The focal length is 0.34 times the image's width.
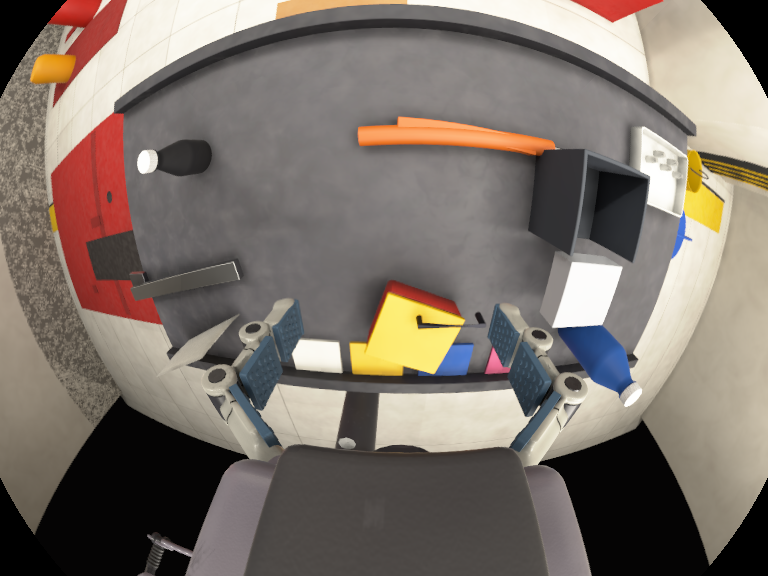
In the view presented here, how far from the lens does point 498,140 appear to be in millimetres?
283

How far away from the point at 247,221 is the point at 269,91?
0.698 ft

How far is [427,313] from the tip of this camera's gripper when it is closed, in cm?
22.6

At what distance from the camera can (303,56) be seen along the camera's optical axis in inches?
10.06

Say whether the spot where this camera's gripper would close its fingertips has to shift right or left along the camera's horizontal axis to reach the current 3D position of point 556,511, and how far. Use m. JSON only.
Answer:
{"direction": "right", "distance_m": 0.026}

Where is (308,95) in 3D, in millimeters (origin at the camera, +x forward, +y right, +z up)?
(286, -108, 274)

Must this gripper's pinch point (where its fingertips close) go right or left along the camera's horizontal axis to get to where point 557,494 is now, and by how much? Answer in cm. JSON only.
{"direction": "right", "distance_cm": 2.8}

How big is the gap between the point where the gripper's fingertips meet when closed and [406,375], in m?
0.387

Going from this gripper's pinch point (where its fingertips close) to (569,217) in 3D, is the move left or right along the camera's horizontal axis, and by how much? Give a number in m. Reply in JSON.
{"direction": "right", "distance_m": 0.216}

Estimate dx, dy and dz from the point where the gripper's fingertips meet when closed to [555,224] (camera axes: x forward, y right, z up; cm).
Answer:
(14.0, 21.7, 10.0)

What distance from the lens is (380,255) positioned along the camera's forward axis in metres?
0.391

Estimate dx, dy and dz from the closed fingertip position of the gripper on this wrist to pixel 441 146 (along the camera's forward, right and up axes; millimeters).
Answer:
(176, 73, 213)

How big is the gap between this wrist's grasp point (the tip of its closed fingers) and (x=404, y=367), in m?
0.379

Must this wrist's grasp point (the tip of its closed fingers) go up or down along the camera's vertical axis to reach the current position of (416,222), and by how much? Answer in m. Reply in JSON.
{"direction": "up", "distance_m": 0.112}

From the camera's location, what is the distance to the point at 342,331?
457 millimetres

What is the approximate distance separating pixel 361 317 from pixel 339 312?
3.9 cm

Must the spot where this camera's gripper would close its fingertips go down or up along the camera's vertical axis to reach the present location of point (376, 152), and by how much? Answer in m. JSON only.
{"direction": "up", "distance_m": 0.204}

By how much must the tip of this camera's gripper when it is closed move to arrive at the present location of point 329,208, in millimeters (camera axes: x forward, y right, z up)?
(223, -87, 134)

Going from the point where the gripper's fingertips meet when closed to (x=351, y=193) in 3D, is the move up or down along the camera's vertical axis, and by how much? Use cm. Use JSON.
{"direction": "up", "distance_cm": 15.2}

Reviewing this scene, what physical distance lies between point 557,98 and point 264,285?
58.4 centimetres
